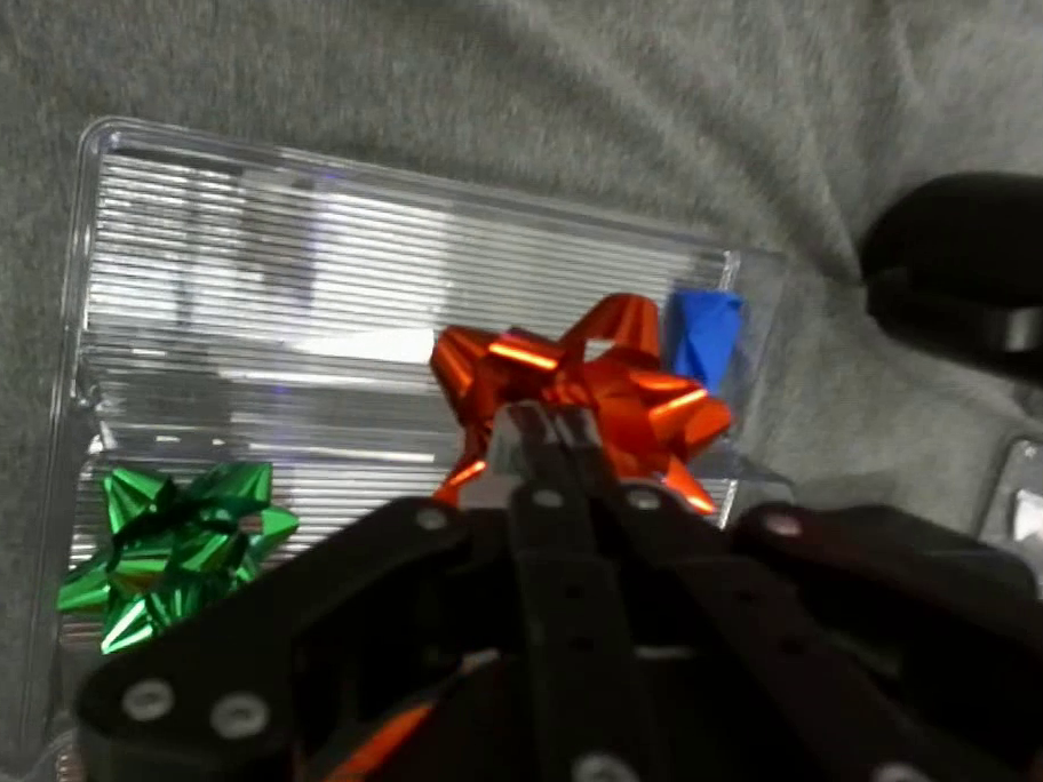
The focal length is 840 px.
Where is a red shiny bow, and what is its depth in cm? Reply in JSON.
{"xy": [495, 368], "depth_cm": 16.7}
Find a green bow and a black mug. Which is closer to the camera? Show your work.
Green bow: pixel (196, 534), depth ≈ 21.8 cm
Black mug: pixel (998, 252), depth ≈ 32.2 cm
Comparison: 21.8 < 32.2
Closer: green bow
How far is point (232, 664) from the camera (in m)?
0.090
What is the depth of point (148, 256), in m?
0.258
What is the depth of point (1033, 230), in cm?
31.7
